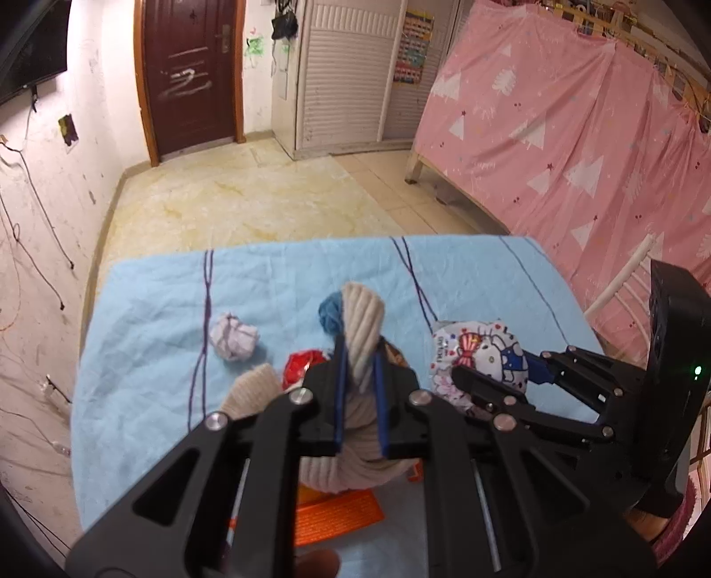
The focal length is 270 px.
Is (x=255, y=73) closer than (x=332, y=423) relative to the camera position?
No

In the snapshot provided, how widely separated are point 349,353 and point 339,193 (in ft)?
5.609

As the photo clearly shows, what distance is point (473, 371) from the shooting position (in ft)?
0.502

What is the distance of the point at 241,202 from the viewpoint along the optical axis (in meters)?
1.521

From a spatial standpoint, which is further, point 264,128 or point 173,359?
point 264,128

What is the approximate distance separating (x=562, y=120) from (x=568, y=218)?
0.503 m

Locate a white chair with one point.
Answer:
(622, 285)

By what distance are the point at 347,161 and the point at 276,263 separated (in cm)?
198.4

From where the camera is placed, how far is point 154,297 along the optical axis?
0.679 ft

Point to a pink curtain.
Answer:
(577, 134)

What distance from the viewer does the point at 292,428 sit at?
0.065 metres

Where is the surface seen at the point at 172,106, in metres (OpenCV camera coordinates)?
(-1.539, -1.434, 1.504)

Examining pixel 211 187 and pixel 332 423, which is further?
pixel 211 187

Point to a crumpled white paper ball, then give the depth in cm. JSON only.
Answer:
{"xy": [233, 336], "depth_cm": 18.0}

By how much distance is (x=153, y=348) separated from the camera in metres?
0.178

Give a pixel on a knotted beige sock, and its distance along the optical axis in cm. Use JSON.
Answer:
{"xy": [362, 325], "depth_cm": 10.1}

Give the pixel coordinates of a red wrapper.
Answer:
(304, 367)

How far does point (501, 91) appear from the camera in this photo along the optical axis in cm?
107.5

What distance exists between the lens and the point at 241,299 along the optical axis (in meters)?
0.227

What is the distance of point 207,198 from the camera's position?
4.978ft

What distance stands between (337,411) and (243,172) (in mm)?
2039

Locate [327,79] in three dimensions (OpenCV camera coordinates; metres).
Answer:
(-0.225, -1.406, 1.529)
